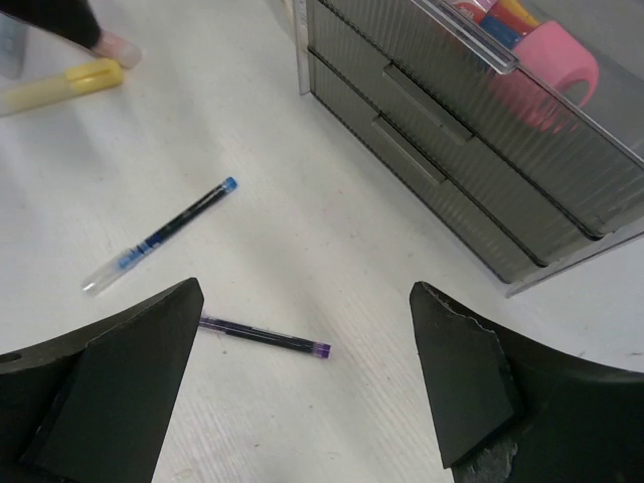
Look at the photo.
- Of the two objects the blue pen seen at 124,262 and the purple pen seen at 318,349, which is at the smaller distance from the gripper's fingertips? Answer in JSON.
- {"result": "purple pen"}
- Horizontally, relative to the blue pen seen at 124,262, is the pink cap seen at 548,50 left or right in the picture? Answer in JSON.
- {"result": "right"}
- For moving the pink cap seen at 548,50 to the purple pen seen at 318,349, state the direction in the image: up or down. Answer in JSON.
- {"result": "down"}
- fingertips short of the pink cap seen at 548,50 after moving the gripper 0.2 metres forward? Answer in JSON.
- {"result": false}
